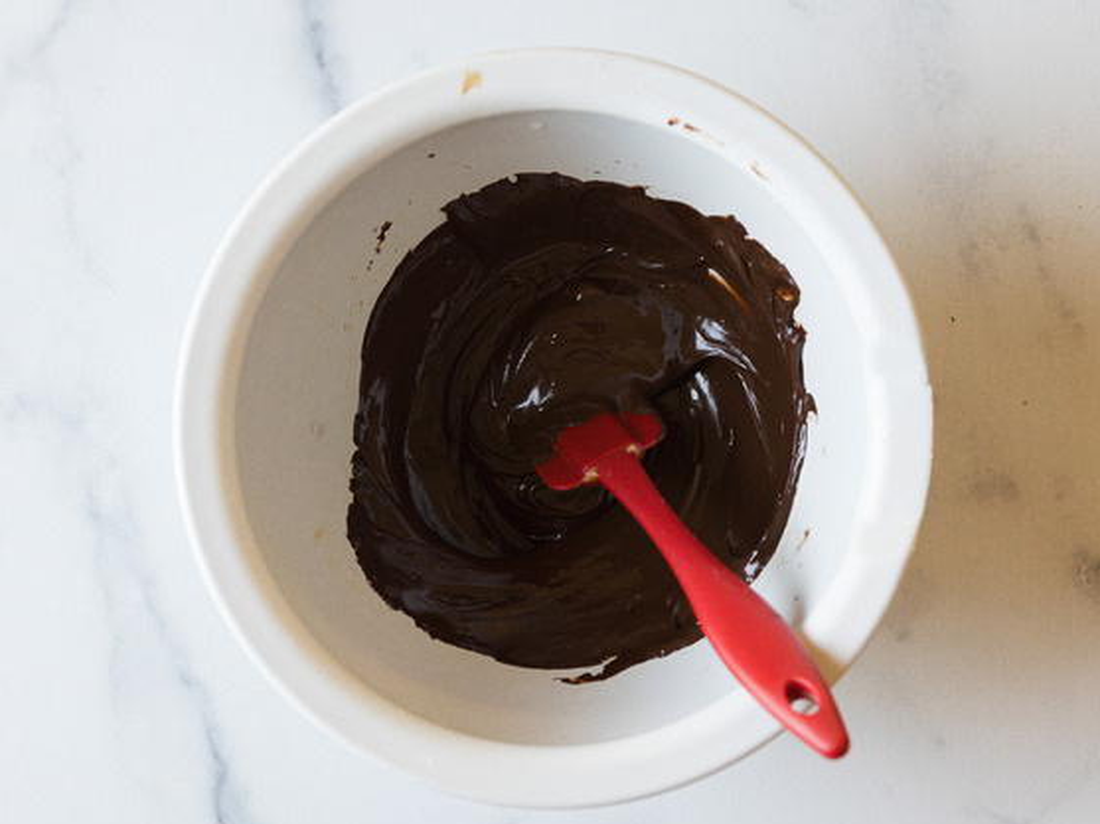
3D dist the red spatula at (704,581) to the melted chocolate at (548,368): 11.1 cm.
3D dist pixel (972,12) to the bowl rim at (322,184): 23.6 cm.
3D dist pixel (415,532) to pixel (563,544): 5.1 cm.
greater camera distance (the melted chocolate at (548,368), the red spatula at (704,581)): The melted chocolate.
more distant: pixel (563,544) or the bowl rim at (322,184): Pixel (563,544).
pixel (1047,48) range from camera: 49.5 cm.
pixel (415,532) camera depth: 48.2 cm.
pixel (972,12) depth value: 49.6 cm.
